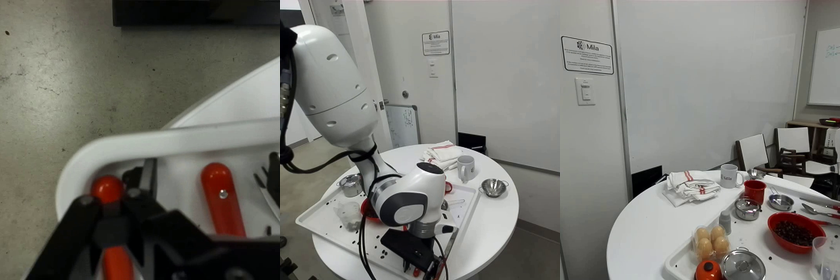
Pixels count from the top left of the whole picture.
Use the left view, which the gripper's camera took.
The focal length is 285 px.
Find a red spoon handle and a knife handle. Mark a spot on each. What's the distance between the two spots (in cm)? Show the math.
Red spoon handle: pixel (223, 210), depth: about 15.6 cm
Knife handle: pixel (109, 189), depth: about 14.6 cm
Gap in the image plane: about 6.2 cm
Depth gap = 15.6 - 14.6 = 1.0 cm
Straight-line distance = sqrt(gap in the image plane^2 + depth gap^2) = sqrt(6.2^2 + 1.0^2) = 6.3 cm
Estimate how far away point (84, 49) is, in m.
0.852
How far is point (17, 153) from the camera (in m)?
0.860
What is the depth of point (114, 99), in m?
0.876
